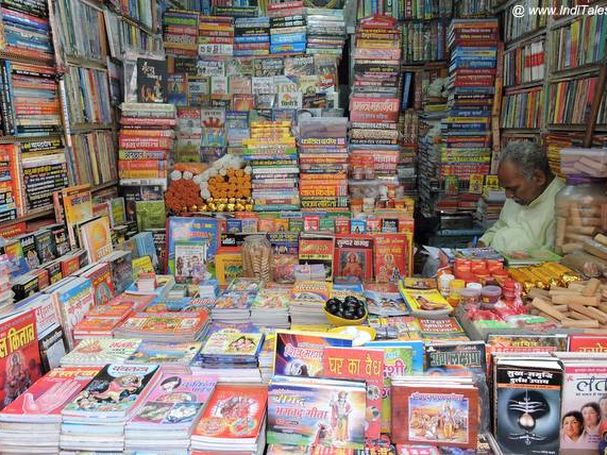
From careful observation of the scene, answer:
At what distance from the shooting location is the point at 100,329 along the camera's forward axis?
2.15m

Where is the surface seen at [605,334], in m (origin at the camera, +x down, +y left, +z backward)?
(0.43, -1.21, -1.85)

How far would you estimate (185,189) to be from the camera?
3.42m

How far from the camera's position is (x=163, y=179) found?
347 cm

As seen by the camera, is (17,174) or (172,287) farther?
(172,287)

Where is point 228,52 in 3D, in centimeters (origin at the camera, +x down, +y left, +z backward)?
(-168, 73, -444)

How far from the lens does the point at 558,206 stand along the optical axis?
2.81m

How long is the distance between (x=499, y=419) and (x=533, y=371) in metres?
0.21

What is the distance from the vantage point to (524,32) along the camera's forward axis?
4425mm

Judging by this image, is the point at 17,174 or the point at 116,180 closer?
the point at 17,174

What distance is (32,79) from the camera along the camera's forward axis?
246 centimetres

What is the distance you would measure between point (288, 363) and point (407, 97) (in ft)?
17.5

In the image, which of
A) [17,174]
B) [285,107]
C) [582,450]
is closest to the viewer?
[582,450]

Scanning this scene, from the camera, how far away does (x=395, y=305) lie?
236cm

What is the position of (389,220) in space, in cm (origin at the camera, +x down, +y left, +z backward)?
(-5, -61, -328)

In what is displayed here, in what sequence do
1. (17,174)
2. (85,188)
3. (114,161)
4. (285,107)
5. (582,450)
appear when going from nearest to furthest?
(582,450) < (17,174) < (85,188) < (114,161) < (285,107)

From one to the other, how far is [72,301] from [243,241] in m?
1.20

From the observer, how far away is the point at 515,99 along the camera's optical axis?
472cm

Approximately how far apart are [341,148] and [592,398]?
224 centimetres

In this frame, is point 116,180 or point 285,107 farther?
point 285,107

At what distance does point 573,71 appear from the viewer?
11.5 ft

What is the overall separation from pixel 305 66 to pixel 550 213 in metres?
2.49

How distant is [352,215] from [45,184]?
6.37 feet
